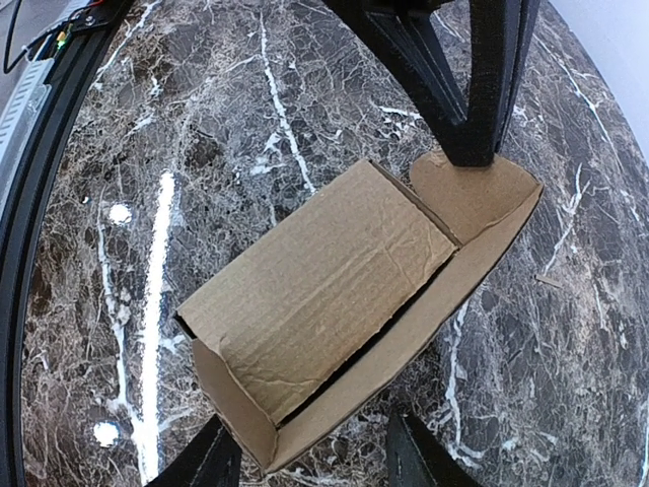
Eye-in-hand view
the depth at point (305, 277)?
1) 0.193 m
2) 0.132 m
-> 2
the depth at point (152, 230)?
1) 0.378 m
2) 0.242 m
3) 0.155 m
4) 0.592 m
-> 2
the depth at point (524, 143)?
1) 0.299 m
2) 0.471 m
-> 1
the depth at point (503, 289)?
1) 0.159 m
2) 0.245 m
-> 2
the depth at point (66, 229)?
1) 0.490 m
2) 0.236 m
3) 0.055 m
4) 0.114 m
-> 2
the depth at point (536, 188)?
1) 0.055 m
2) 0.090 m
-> 2
